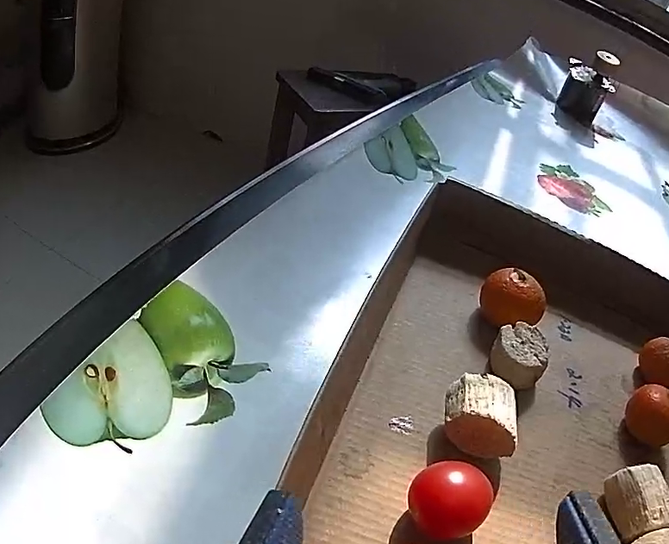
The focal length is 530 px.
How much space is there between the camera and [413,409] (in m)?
0.226

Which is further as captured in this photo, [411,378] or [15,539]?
[411,378]

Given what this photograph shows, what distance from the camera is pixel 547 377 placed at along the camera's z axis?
252 mm

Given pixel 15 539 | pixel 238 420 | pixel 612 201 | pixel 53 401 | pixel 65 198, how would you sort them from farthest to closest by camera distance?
pixel 65 198 → pixel 612 201 → pixel 238 420 → pixel 53 401 → pixel 15 539

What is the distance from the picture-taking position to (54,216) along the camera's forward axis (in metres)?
1.429

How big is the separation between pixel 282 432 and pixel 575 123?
0.567 metres

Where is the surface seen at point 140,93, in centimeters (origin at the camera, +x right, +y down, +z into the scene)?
(-76.4, -70.2, 188.0)

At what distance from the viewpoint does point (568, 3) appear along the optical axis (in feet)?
3.590

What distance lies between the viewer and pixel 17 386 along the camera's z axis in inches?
7.50

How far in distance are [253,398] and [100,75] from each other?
1.796 metres

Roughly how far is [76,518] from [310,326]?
0.139 meters

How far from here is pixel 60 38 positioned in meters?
1.421

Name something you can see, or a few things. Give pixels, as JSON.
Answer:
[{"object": "tray", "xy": [339, 418]}]

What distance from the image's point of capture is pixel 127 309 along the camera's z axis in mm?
218

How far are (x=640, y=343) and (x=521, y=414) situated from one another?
122 millimetres

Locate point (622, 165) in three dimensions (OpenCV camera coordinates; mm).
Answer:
(316, -132, 530)

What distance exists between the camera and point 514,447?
0.641 feet

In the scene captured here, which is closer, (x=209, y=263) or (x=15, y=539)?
(x=15, y=539)
